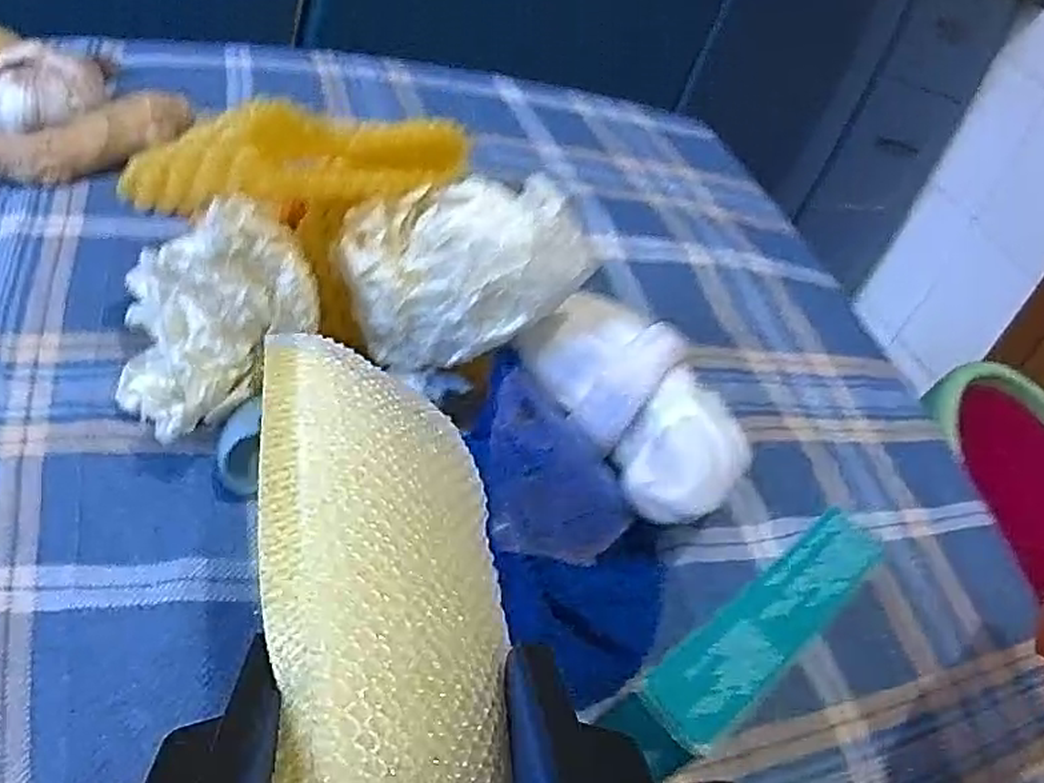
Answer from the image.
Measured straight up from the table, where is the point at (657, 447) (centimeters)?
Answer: Approx. 4 centimeters.
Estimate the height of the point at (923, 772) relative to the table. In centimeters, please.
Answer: Approx. 0 centimeters.
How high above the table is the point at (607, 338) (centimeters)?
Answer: Approx. 4 centimeters.
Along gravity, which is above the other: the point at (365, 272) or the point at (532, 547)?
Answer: The point at (365, 272).
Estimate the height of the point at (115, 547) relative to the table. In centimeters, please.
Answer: Approx. 0 centimeters.
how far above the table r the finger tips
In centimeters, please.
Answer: Approx. 6 centimeters.
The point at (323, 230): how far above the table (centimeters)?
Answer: Approx. 5 centimeters.
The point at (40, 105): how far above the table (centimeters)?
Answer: Approx. 2 centimeters.
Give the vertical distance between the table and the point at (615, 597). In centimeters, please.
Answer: Approx. 2 centimeters.
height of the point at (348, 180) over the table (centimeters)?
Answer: Approx. 7 centimeters.
